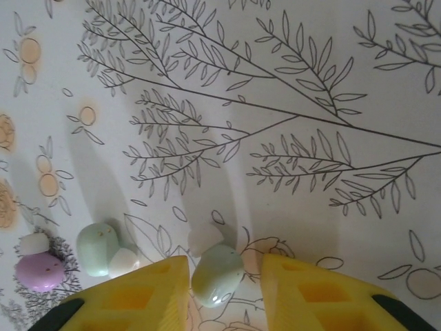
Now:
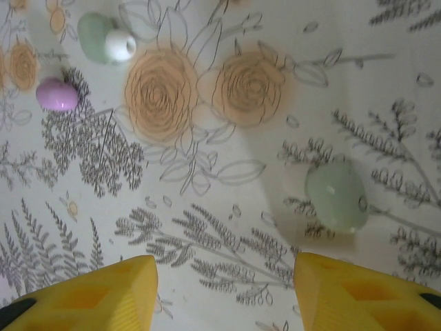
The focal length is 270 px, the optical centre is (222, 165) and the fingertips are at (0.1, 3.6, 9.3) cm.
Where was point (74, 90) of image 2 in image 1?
[60, 263]
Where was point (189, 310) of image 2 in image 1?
out of view
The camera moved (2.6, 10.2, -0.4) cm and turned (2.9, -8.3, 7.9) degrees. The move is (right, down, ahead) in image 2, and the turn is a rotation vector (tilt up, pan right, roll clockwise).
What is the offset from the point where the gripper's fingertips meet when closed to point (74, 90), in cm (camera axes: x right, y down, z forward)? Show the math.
Same point in image 1: (60, 263)
Lens distortion: small
Corrected for the turn = (60, 263) rotated by (-2.9, 8.3, -7.9) degrees = (121, 289)
Disparity in y = 289 - 90 = 199 px
Pixels from centre = 289 - 165 = 124 px
Depth = (focal length * move down - pixels from centre * move ahead) / disparity = (270 * 10.2 - 124 * (-0.4)) / 199 = (2754 - (-49.6)) / 199 = 2803.6 / 199 = 14.1 cm
Right of the camera = (x - centre x) * depth / focal length = (74 - 222) * 14.1 / 270 = -7.7 cm
Down from the camera = (y - centre y) * depth / focal length = (90 - 165) * 14.1 / 270 = -3.9 cm
From the fingertips = (right, down, depth) - fingertips = (-7.7, -3.9, 14.1) - (0.1, 3.6, 9.3) = (-7.8, -7.5, 4.8) cm
Between the fingers? no
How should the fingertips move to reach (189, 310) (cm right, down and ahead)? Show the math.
Same point in image 1: out of view, so can't triangulate
Depth: about 12.7 cm
Right of the camera = (x - centre x) * depth / focal length = (189 - 222) * 12.7 / 270 = -1.6 cm
Down from the camera = (y - centre y) * depth / focal length = (310 - 165) * 12.7 / 270 = 6.8 cm
From the fingertips = (right, down, depth) - fingertips = (-1.6, 6.8, 12.7) - (0.1, 3.6, 9.3) = (-1.7, 3.2, 3.4) cm
Between the fingers? no
